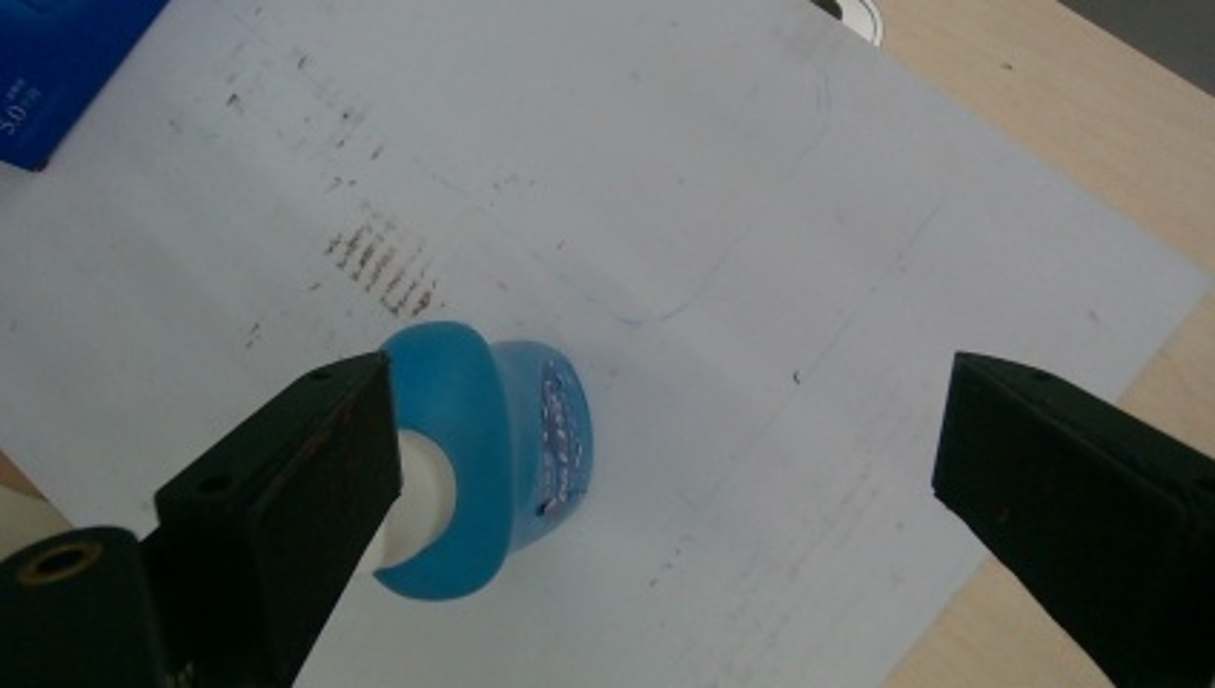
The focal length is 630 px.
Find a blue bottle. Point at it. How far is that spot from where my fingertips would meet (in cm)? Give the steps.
Where the fingertips would meet: at (656, 379), depth ≈ 11.2 cm
Blue bottle: at (491, 399), depth ≈ 18.3 cm
Forward = object depth - fingertip depth = 18.3 - 11.2 = 7.1 cm
Right of the fingertips ≈ -4.3 cm
Down from the fingertips ≈ 1.0 cm
Distance = √(forward² + right² + down²) = √(7.1² + (-4.3)² + 1.0²) = 8.4 cm
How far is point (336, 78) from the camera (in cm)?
37.3
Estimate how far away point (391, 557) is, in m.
0.15
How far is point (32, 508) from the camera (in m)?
0.42
